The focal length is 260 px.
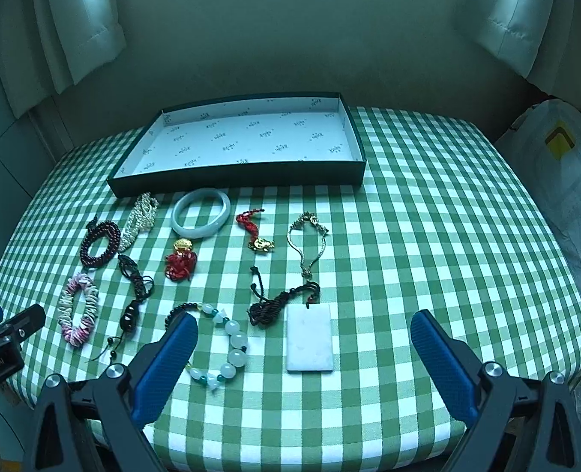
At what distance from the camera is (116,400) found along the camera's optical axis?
0.052m

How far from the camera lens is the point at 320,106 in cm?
41.6

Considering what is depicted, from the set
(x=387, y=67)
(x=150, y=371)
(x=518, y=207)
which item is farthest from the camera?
(x=387, y=67)

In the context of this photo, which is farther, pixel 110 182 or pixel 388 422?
pixel 110 182

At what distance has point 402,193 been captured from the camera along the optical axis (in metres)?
0.290

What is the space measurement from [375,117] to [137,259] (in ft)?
1.384

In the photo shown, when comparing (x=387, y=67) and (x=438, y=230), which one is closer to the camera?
(x=438, y=230)

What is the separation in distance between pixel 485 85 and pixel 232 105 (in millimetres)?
643

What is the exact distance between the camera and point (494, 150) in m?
0.365

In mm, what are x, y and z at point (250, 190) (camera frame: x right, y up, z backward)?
(-47, 53, -301)

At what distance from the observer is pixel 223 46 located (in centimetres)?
46.2

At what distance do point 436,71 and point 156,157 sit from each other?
0.637 meters

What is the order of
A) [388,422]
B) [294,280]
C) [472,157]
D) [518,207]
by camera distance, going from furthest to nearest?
[472,157]
[518,207]
[294,280]
[388,422]

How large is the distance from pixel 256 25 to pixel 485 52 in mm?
555

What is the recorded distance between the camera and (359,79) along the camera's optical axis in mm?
529

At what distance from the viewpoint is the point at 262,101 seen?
411 mm

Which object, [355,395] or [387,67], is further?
[387,67]

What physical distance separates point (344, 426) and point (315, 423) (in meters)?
0.020

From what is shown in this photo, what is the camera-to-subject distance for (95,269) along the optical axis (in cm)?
24.1

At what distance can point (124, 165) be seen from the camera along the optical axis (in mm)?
322

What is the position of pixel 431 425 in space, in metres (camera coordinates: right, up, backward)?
(0.104, -0.143, -0.138)

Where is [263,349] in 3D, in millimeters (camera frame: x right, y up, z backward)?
(-22, -88, -190)

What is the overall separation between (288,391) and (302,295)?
3.19 inches
